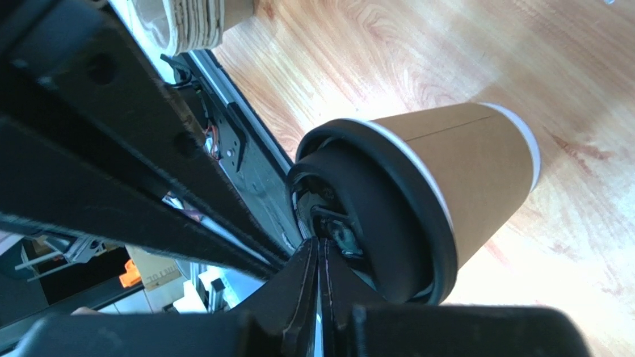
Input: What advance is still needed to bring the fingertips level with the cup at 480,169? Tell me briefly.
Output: The along-axis distance from the fingertips to the cup at 480,169 works out to 16 millimeters.
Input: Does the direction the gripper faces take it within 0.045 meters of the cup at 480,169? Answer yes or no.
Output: No.
